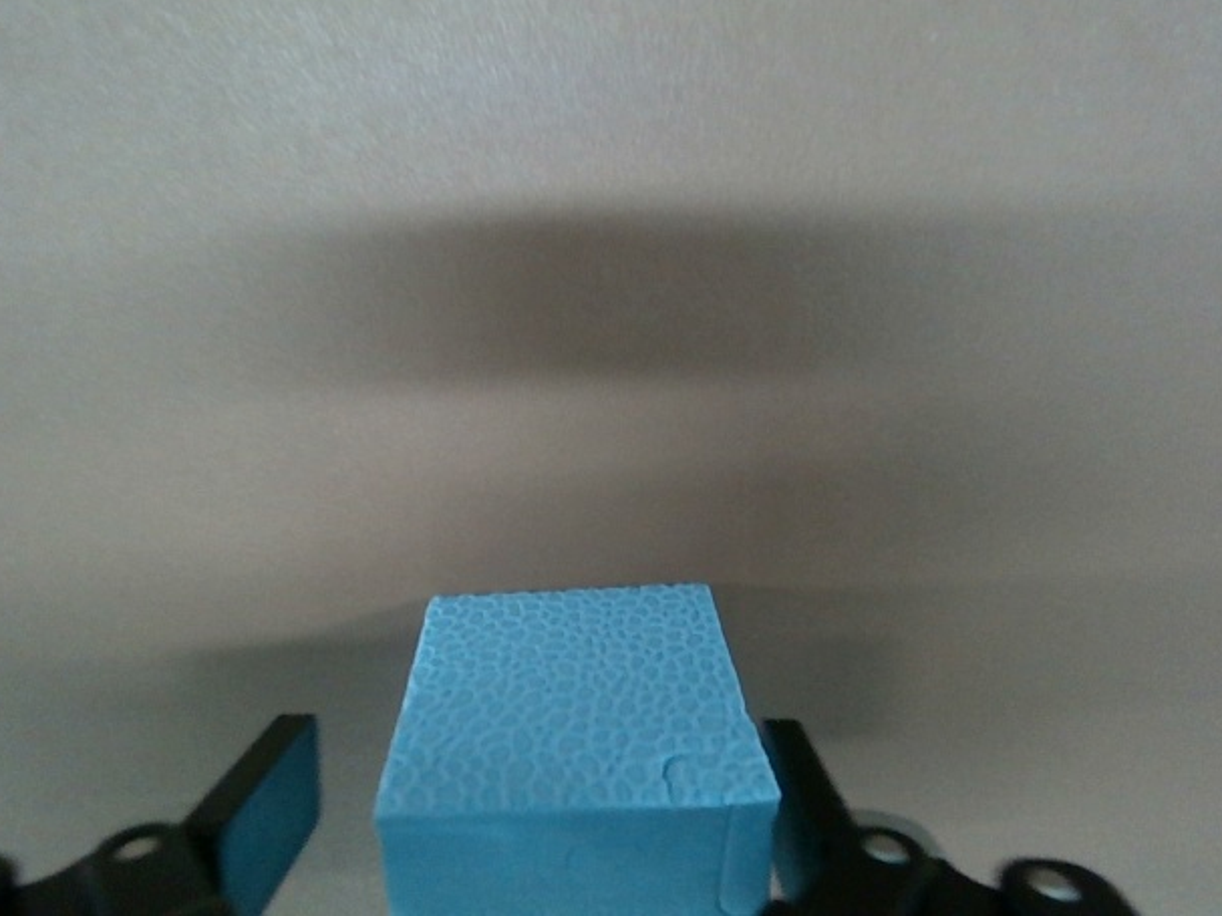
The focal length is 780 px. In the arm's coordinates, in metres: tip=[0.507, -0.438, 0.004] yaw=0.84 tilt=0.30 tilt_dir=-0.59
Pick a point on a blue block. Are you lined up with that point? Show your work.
Blue block: at (572, 733)
Going straight down, the gripper lands at: (541, 695)
Gap right in the picture ≈ 0.008 m
Gap up in the picture ≈ 0.024 m (as if seen from straight overhead; perspective puts the point's pixel below the landing spot)
Picture right, in the arm's axes = (cos(yaw), sin(yaw)) = (cos(0.84), sin(0.84)) = (0.667, 0.745)
Picture up, in the arm's axes = (-sin(yaw), cos(yaw)) = (-0.745, 0.667)
Move = gap right × picture right + gap up × picture up = 0.008 × (0.667, 0.745) + 0.024 × (-0.745, 0.667) = (-0.013, 0.022) m
Target = tip + move = (0.507, -0.438) + (-0.013, 0.022) = (0.494, -0.416) m
Distance to move = √((-0.013)² + 0.022²) = 0.026 m
Lined up (within 0.02 m)? 0.026 ≥ 0.02, so no
